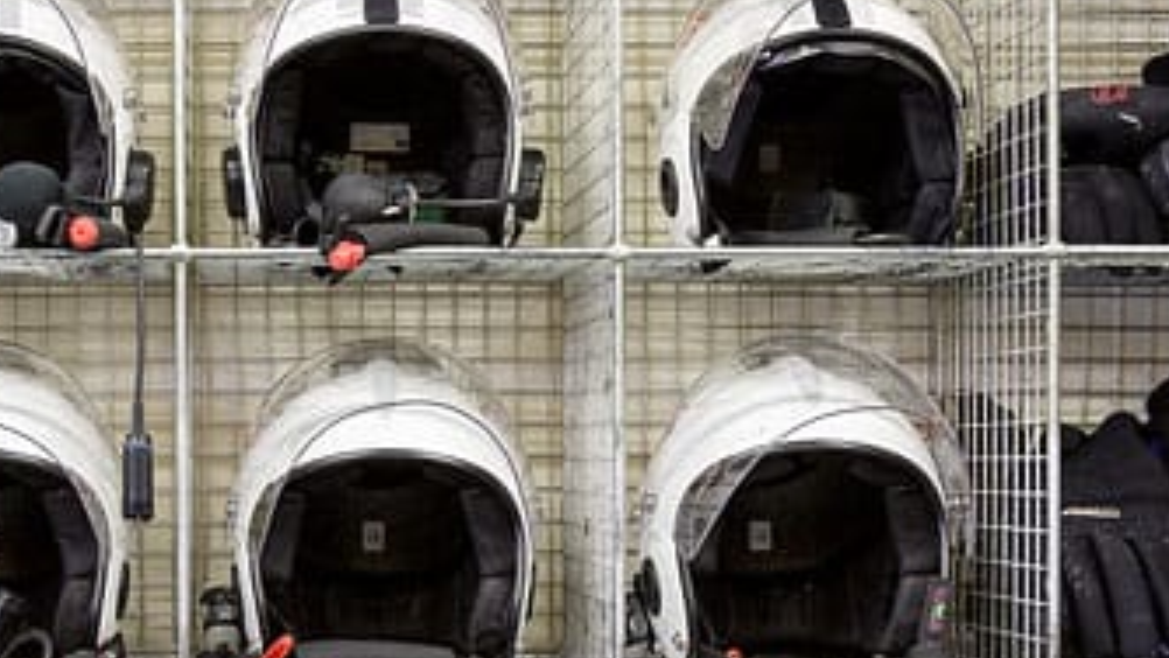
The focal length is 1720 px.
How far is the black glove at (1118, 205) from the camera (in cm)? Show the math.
Endpoints: (1059, 225), (1162, 225)
Physical span ≈ 15.0 cm
Apparent span = 1162 - 1059 = 103 px
Distance = focal length × physical span / apparent span = 1720 × 15.0 / 103 = 250.5 cm
